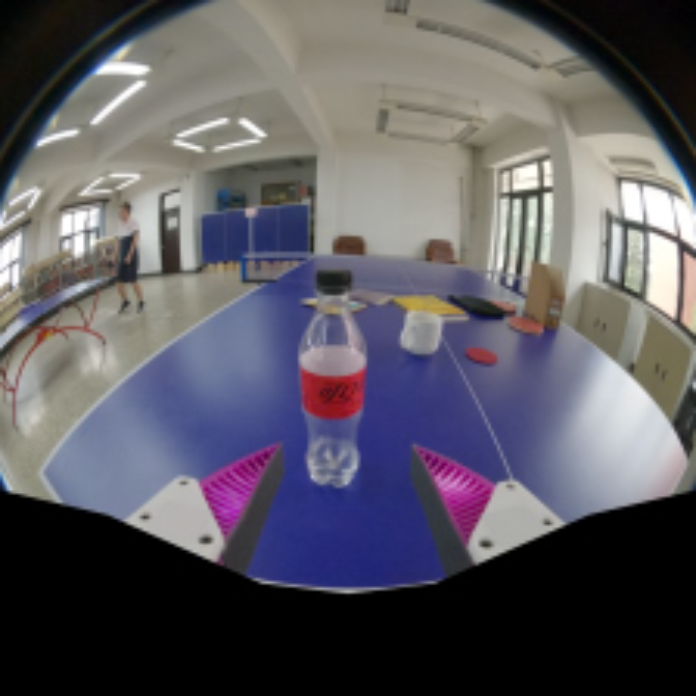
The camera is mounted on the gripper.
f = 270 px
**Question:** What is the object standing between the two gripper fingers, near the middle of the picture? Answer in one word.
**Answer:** Bottle

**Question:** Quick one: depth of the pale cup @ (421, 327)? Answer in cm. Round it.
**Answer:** About 60 cm.

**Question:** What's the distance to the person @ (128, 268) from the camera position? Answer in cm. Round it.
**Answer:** About 317 cm.

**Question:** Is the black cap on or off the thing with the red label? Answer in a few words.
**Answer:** The cap is on

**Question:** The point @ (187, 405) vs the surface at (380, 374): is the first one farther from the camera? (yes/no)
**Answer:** No.

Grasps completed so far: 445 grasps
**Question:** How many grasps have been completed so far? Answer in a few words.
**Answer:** 445 grasps

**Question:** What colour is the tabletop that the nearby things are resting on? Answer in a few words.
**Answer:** Blue with white lines

